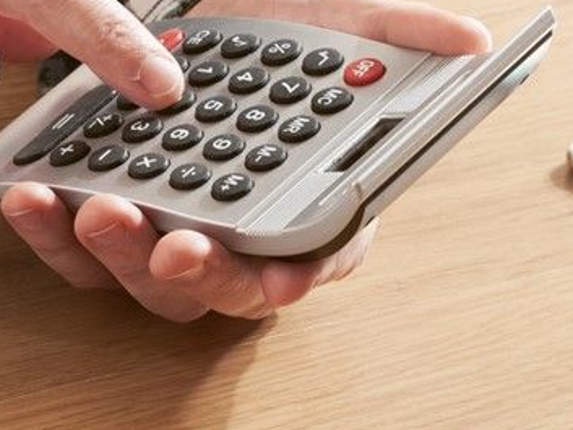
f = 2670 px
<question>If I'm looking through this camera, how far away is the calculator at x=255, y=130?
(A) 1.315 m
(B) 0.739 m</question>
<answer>(B) 0.739 m</answer>
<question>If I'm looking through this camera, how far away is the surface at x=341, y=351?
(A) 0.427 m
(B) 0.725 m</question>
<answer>(B) 0.725 m</answer>
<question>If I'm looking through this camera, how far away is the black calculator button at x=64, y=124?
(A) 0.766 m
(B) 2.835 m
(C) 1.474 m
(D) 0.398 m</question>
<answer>(A) 0.766 m</answer>
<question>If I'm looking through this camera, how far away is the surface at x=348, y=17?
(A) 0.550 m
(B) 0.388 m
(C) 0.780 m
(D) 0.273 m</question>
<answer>(C) 0.780 m</answer>
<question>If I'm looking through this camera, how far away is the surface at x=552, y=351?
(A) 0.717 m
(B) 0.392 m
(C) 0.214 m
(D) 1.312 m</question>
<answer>(A) 0.717 m</answer>
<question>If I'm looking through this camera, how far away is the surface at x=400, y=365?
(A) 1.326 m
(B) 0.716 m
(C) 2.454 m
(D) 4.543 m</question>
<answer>(B) 0.716 m</answer>
